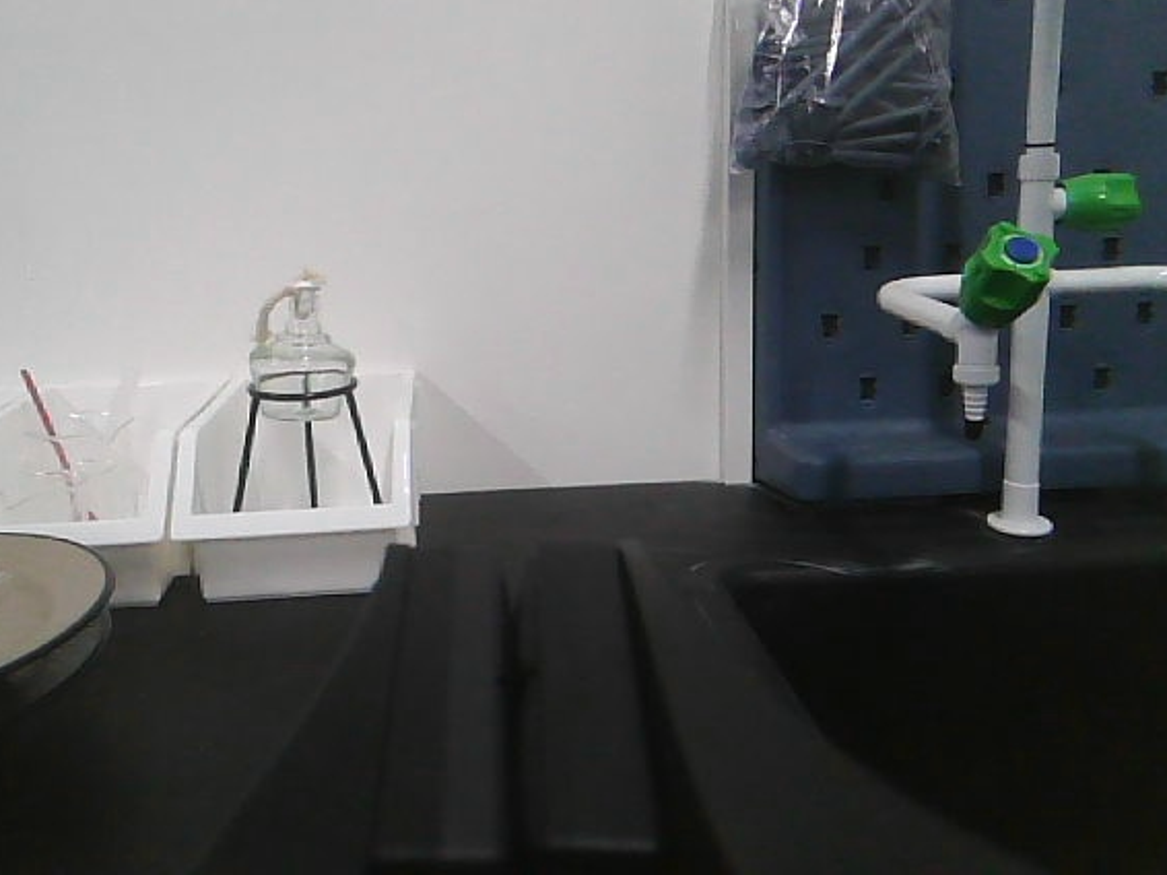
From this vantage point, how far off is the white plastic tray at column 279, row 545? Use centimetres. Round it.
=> 67
